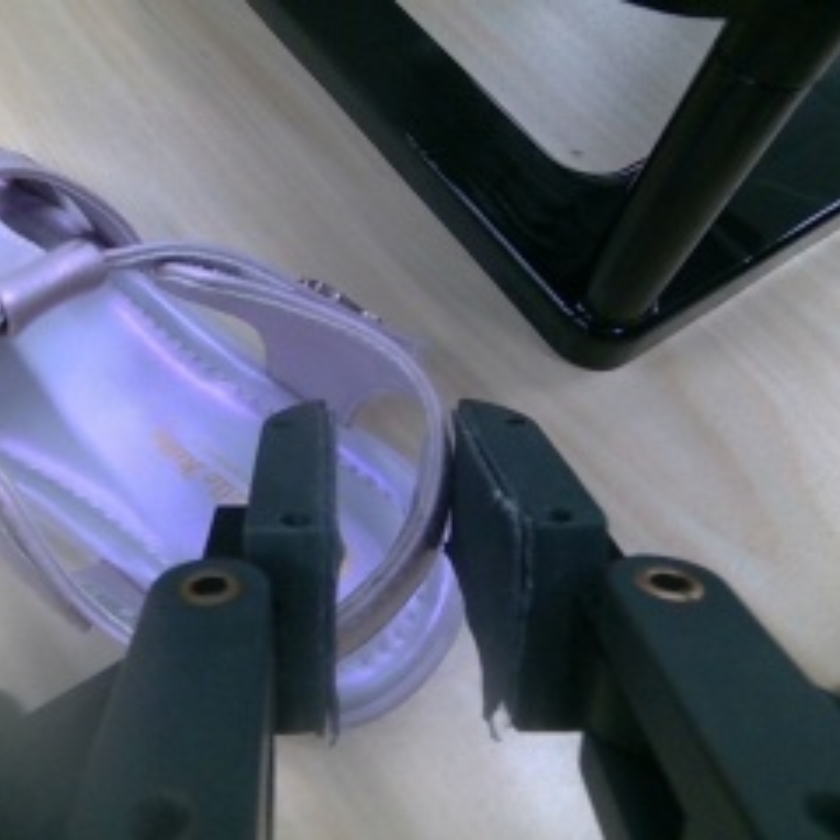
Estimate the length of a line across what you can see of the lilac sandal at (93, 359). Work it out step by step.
Real size ≈ 5.1 cm
Edges: (8, 556), (144, 245)
Size in the image = √((144 - 8)² + (556 - 245)²) = 339 px
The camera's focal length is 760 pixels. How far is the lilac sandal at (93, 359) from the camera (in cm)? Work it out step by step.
Distance from the camera = focal length · real size / size in the image = 760 · 5.1 / 339 = 11.4 cm
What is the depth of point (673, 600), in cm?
6.7
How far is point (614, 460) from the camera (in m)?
0.17
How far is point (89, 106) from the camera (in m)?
0.21
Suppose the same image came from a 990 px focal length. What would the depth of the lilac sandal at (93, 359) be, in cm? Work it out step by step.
Distance from the camera = focal length · real size / size in the image = 990 · 5.1 / 339 = 14.9 cm
